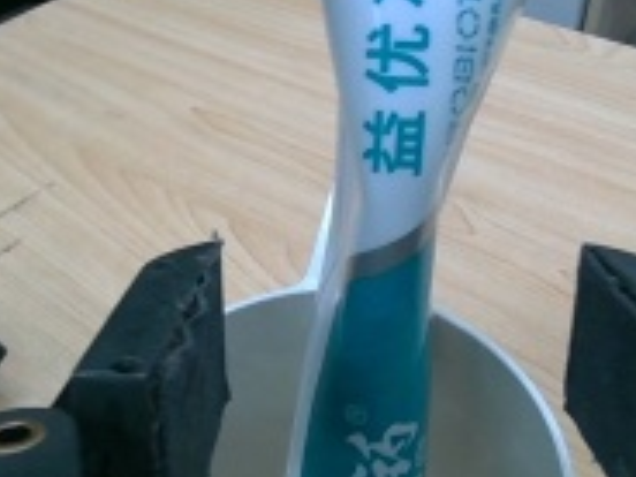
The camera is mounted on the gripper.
Distance of point 67,444 from the lens, in cm?
6.5
Distance of point 150,112 from the lens, in cm?
37.2
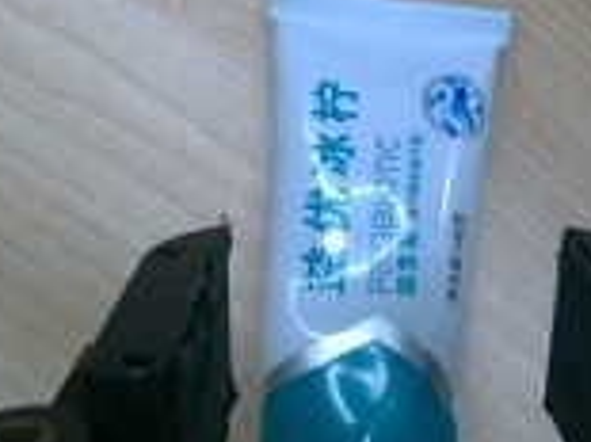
Distance of the tube at 375,356 from the lens, in cm?
14.0
Distance of point 417,215 from the lens, in cm?
14.5
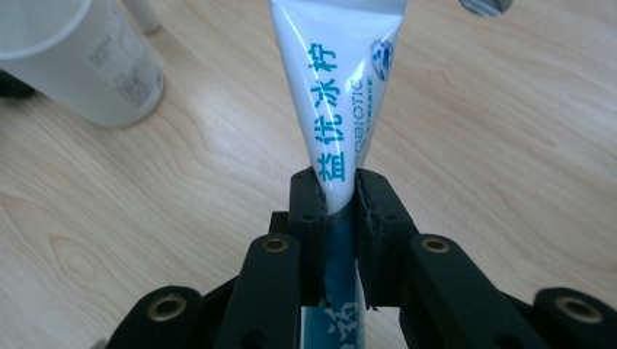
Distance of point 496,197 from the lens, in cm?
23.1
Distance of point 441,165 from the lens, in cm?
23.8
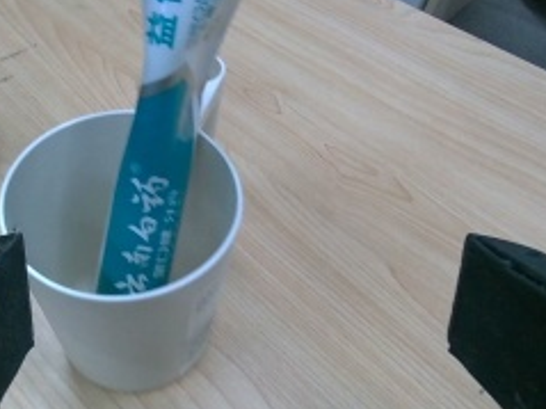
Distance of the cup at 126,341 from the lens, in cm?
15.5
Distance of point 371,218 from the lens, in cm?
29.0
